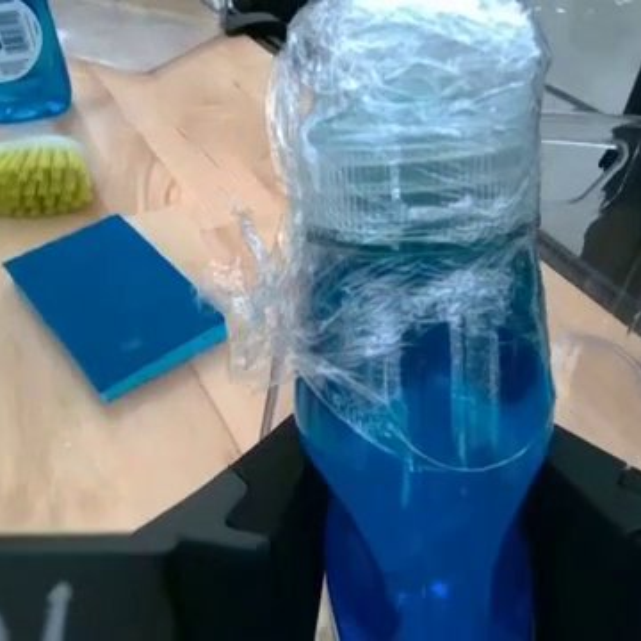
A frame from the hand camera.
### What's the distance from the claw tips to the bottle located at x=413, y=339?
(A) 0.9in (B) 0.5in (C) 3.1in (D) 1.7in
(D)

